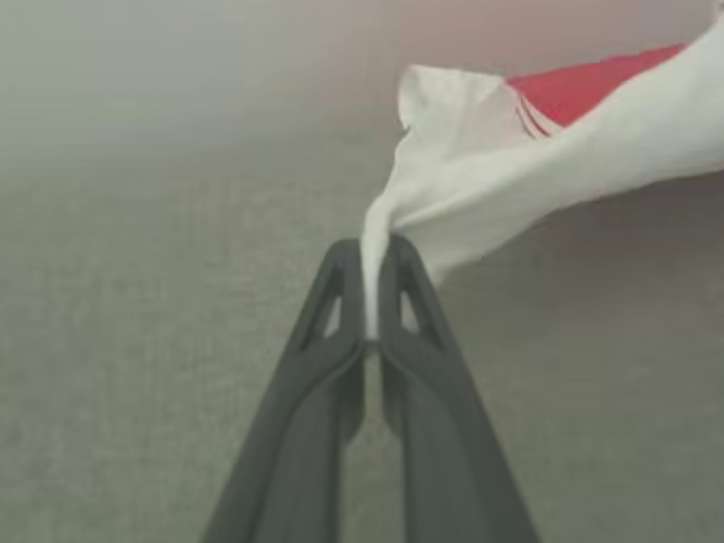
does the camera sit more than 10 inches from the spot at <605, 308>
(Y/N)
N.
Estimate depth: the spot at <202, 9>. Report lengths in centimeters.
40.2 centimeters.
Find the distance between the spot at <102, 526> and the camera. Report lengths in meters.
0.176 meters.
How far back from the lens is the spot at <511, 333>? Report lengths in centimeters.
20.2 centimeters.
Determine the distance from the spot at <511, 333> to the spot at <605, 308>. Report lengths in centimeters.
3.4 centimeters.
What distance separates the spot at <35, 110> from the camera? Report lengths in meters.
0.441 meters.
